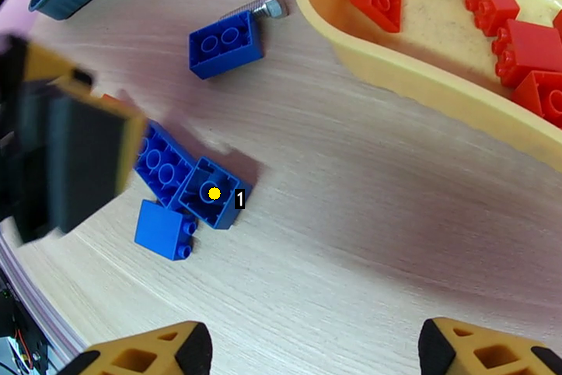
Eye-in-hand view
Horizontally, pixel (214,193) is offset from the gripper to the left.
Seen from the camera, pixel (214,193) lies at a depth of 19.2 cm.
